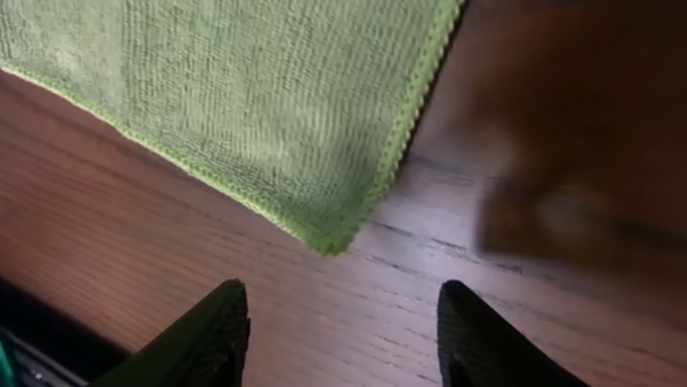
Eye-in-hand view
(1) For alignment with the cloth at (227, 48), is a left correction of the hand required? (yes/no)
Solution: Yes.
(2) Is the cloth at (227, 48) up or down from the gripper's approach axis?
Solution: Up.
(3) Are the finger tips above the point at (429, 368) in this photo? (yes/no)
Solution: Yes.
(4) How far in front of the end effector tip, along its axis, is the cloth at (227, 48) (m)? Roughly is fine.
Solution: Around 0.05 m.
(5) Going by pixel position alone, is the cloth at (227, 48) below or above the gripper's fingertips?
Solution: Above.
